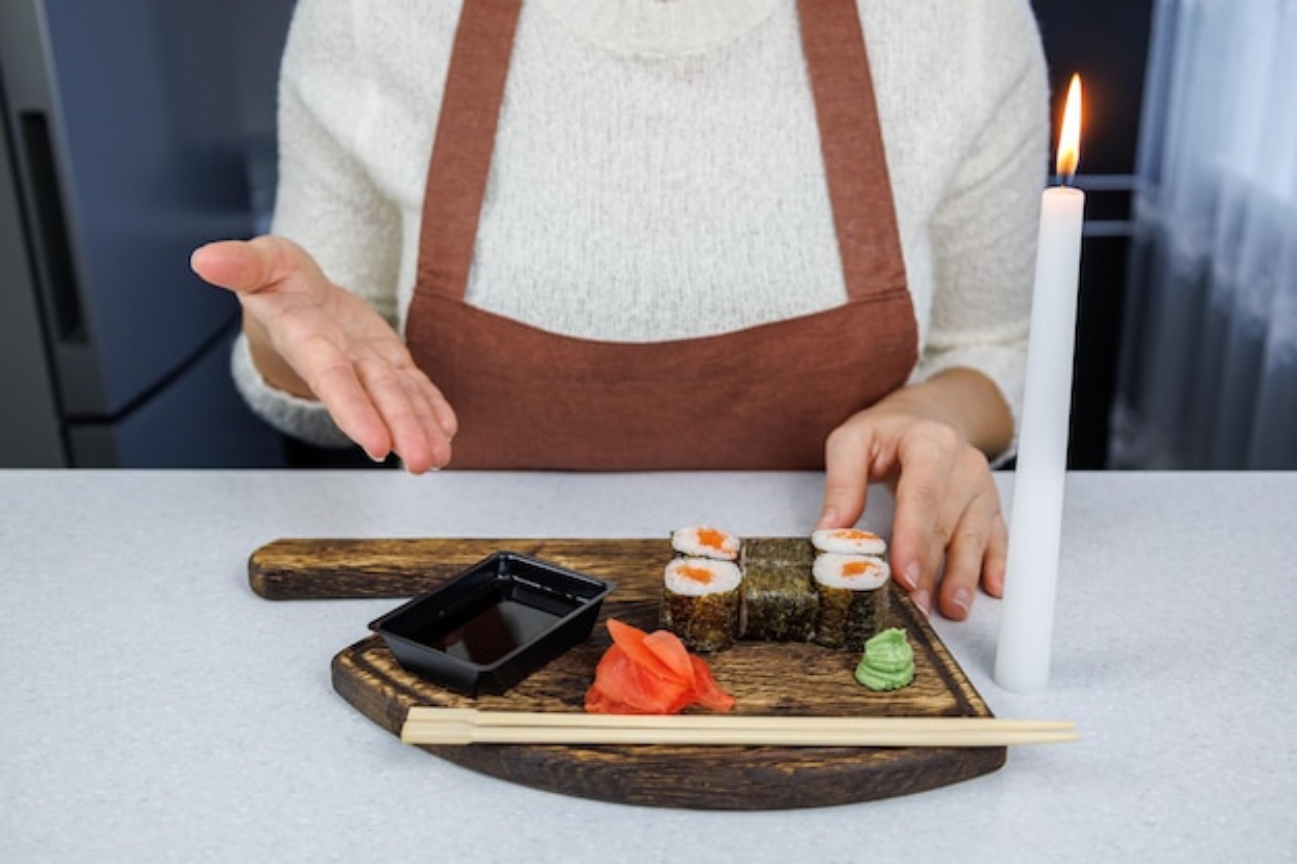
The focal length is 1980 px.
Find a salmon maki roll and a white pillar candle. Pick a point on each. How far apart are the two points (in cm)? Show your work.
Salmon maki roll: at (701, 601), depth ≈ 71.7 cm
White pillar candle: at (1045, 429), depth ≈ 66.6 cm
Difference in the image plane ≈ 13.0 cm
Depth difference = 71.7 - 66.6 = 5.1 cm
Straight-line distance = sqrt(difference in the image plane^2 + depth difference^2) = sqrt(13.0^2 + 5.1^2) = 14.0 cm
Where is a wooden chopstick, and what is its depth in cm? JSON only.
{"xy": [726, 732], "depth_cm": 66.5}
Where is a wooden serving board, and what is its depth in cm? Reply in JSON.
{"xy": [572, 676], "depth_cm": 70.7}
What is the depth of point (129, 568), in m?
0.822
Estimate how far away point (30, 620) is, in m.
0.779
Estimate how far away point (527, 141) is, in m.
0.979
